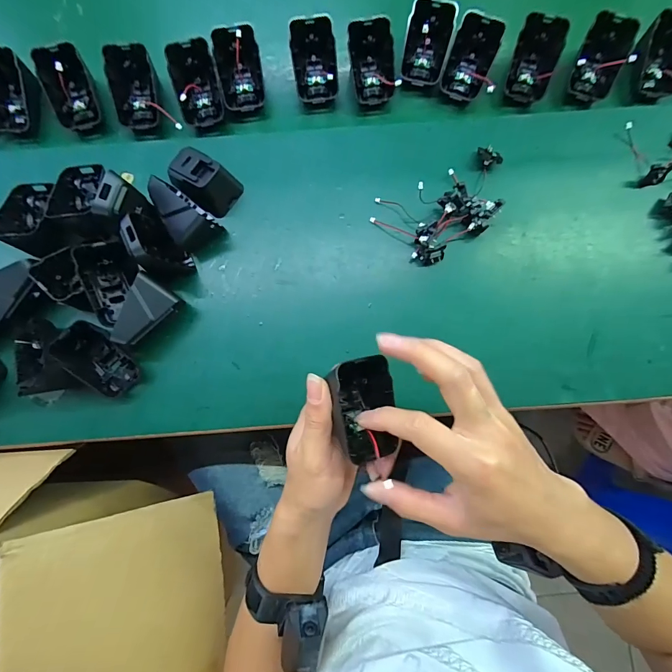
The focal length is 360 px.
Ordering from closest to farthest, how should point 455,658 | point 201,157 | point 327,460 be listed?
point 327,460, point 455,658, point 201,157

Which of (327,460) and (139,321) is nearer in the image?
(327,460)

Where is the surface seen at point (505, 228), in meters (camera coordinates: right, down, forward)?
(0.169, -0.106, 0.365)

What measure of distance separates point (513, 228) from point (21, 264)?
457 mm

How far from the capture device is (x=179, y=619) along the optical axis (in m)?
0.340

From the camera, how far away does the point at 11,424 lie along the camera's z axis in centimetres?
34.8

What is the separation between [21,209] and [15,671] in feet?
1.268

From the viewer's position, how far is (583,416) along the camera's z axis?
0.874m

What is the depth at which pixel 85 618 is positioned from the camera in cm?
29.3

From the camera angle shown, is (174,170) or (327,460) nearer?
(327,460)

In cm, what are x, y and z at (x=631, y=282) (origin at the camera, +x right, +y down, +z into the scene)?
(29.5, -5.3, 36.4)

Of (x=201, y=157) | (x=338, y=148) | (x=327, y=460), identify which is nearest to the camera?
(x=327, y=460)

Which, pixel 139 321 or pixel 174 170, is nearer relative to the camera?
pixel 139 321

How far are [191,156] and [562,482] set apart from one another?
0.410 meters

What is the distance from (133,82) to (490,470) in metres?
0.476

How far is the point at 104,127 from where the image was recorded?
15.28 inches

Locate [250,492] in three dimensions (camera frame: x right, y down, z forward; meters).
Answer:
(-0.108, 0.197, 0.443)

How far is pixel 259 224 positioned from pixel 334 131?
132mm

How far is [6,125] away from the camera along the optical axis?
1.250ft

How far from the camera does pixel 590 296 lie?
359 millimetres

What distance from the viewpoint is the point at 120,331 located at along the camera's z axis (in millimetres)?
316

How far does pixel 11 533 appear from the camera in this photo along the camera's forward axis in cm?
27.8

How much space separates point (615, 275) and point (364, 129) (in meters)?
0.294
